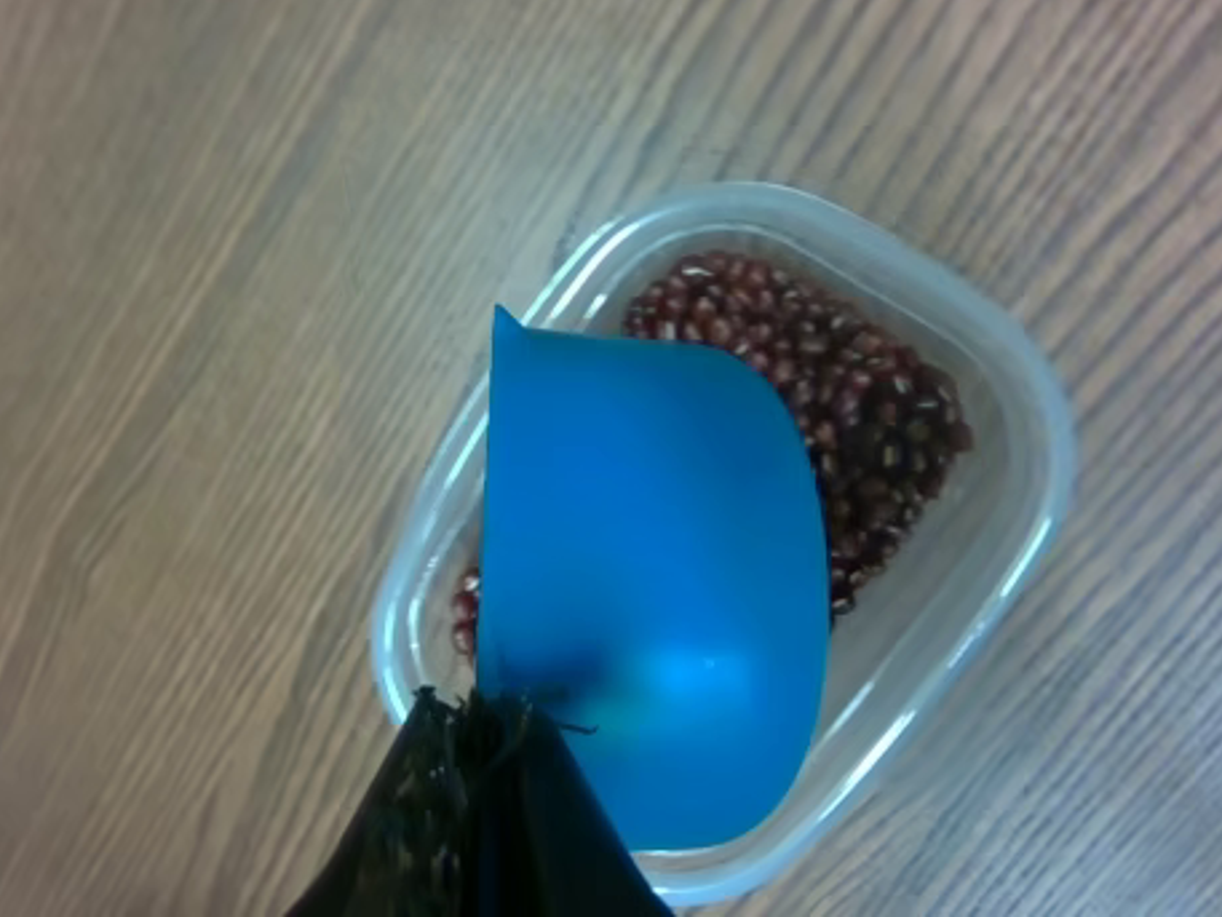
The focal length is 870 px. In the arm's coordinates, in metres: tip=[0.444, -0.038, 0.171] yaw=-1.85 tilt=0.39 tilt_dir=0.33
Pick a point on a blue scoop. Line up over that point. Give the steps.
Blue scoop: at (656, 621)
Where the gripper would land: (637, 482)
Gap right in the picture ≈ 0.016 m
Gap up in the picture ≈ 0.012 m (as if seen from straight overhead; perspective puts the point's pixel below the landing spot)
Picture right, in the arm's axes = (cos(yaw), sin(yaw)) = (cos(-1.85), sin(-1.85)) = (-0.276, -0.961)
Picture up, in the arm's axes = (-sin(yaw), cos(yaw)) = (0.961, -0.276)
Move = gap right × picture right + gap up × picture up = 0.016 × (-0.276, -0.961) + 0.012 × (0.961, -0.276) = (0.007, -0.019) m
New position = tip + move = (0.444, -0.038) + (0.007, -0.019) = (0.451, -0.057) m
Distance to move = √(0.007² + (-0.019)²) = 0.02025 m
Already lined up (within 0.02 m)? 0.02025 ≥ 0.02, so no
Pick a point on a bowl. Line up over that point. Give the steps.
Bowl: at (923, 621)
Where the gripper would land: (637, 482)
Gap right in the picture ≈ 0.069 m
Gap up in the picture ≈ -0.018 m
Picture right, in the arm's axes = (cos(yaw), sin(yaw)) = (cos(-1.85), sin(-1.85)) = (-0.276, -0.961)
Picture up, in the arm's axes = (-sin(yaw), cos(yaw)) = (0.961, -0.276)
Move = gap right × picture right + gap up × picture up = 0.069 × (-0.276, -0.961) + (-0.018) × (0.961, -0.276) = (-0.036, -0.061) m
New position = tip + move = (0.444, -0.038) + (-0.036, -0.061) = (0.408, -0.099) m
Distance to move = √((-0.036)² + (-0.061)²) = 0.071 m
Already lined up (within 0.02 m)? 0.071 ≥ 0.02, so no
